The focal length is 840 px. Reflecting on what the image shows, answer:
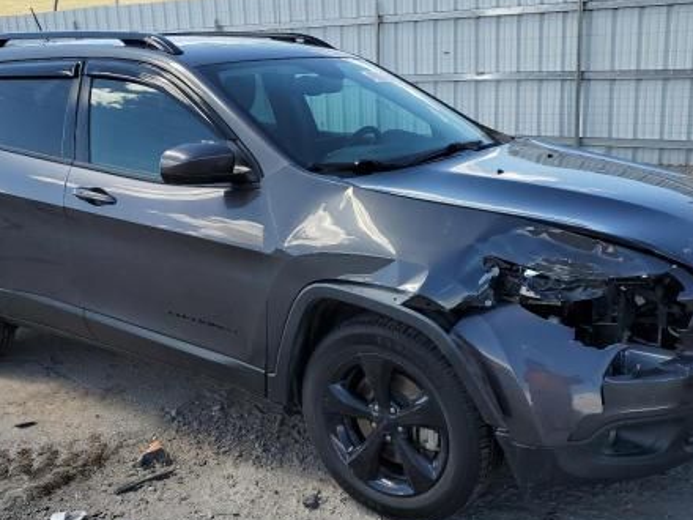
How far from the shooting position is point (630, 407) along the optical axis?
2.63 m

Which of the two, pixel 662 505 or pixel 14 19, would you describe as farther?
pixel 14 19

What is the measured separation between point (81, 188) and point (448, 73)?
9.60m

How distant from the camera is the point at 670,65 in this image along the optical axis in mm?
10834

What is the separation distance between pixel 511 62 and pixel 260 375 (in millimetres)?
9672

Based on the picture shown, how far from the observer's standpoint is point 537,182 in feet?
10.5

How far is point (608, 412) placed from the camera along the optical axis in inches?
104

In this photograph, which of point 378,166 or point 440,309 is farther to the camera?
point 378,166

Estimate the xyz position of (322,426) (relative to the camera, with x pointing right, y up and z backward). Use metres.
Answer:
(-0.10, -0.65, -3.24)

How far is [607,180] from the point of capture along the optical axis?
11.0 feet

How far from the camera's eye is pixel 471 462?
2835 mm

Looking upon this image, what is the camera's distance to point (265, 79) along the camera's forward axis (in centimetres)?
376

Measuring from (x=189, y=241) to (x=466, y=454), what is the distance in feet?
4.67

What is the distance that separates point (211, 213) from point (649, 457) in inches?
73.5

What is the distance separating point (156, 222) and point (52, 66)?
117cm

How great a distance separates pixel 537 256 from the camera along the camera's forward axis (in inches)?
107

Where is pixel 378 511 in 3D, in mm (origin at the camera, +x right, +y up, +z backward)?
(122, -952, -3134)

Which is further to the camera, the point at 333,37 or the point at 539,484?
the point at 333,37

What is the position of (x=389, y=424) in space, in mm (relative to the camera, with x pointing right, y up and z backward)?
(158, -602, -3035)

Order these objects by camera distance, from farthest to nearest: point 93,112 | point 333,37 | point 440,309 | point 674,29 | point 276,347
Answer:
point 333,37 → point 674,29 → point 93,112 → point 276,347 → point 440,309

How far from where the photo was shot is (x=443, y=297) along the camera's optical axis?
2.75m

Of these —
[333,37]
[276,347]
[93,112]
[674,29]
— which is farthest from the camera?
[333,37]

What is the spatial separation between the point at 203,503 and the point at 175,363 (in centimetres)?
66
